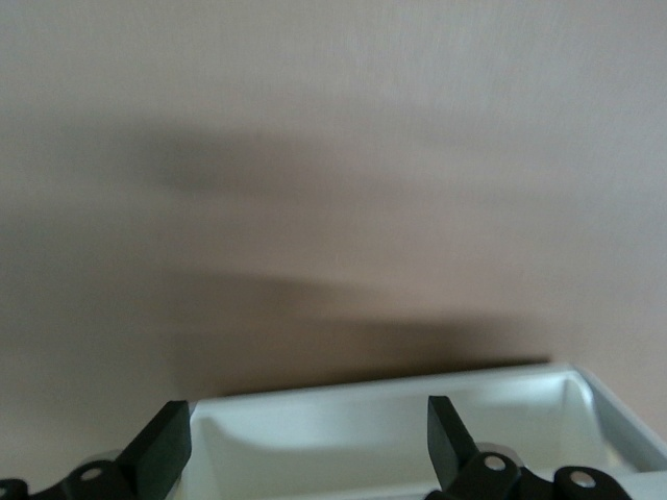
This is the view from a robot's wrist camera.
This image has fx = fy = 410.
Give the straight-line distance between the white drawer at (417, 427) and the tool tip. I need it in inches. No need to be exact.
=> Around 5 inches
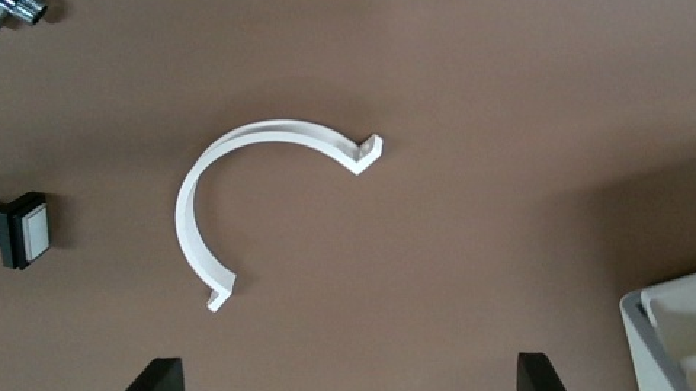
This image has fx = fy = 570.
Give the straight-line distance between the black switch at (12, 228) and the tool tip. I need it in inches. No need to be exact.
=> Around 14 inches
